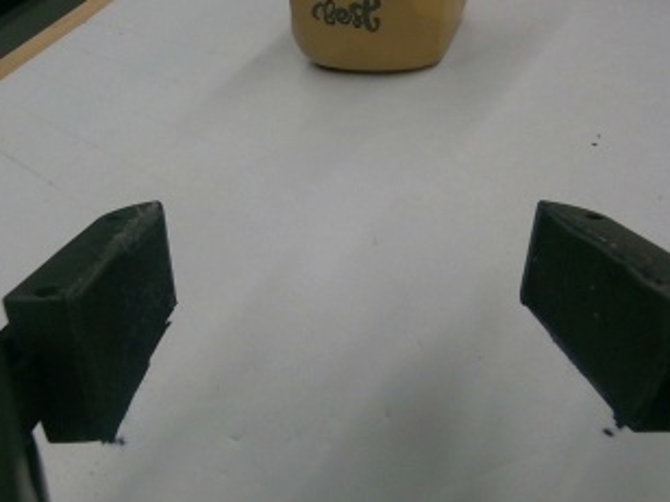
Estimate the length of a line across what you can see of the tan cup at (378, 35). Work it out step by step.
Real size ≈ 7.4 cm
Edge pixels: (294, 35), (453, 35)
Size in the image = 453 - 294 = 159 px
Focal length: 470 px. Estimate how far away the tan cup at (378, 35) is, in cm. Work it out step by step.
Depth = focal length · real size / size in the image = 470 · 7.4 / 159 = 21.9 cm
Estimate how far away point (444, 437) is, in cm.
12.5
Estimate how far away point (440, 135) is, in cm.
19.2
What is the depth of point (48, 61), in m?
0.333
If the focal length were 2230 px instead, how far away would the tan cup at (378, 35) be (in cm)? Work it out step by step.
Depth = focal length · real size / size in the image = 2230 · 7.4 / 159 = 103.8 cm
